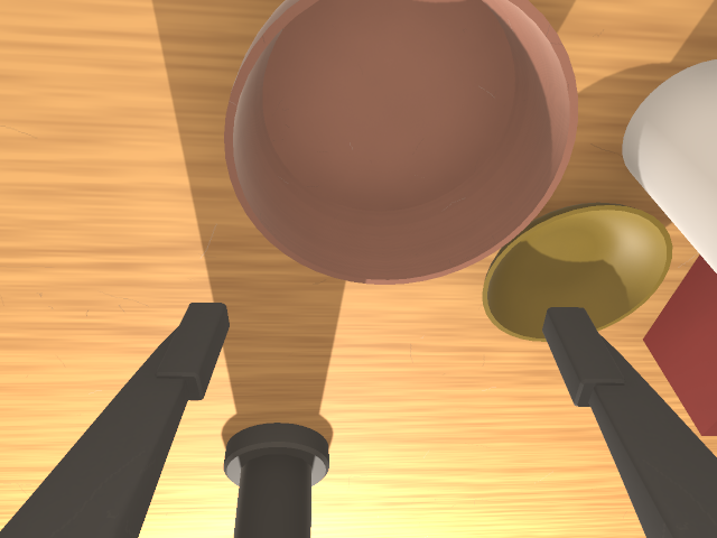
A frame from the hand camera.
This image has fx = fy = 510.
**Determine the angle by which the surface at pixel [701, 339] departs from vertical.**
About 0°

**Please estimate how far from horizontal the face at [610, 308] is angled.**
About 59°

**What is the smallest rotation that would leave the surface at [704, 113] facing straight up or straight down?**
About 90°

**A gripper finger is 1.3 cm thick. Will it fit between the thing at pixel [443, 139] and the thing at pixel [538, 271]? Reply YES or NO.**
YES

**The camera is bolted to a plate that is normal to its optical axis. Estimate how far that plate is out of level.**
About 42°

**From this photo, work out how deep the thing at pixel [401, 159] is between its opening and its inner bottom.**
About 4.6 cm

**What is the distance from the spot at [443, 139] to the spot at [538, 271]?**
About 12.0 cm

